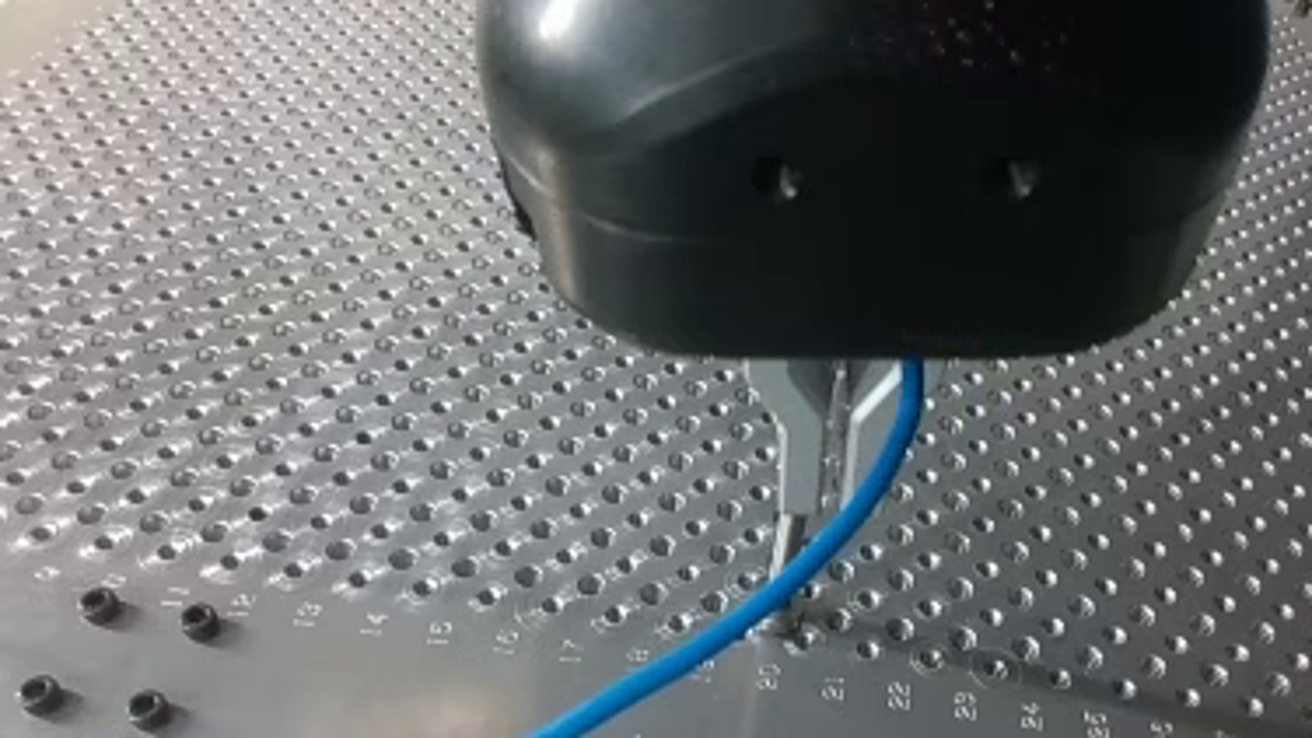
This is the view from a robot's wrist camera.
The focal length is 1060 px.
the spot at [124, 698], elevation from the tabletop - 0.0 inches
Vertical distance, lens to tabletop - 10.8 inches
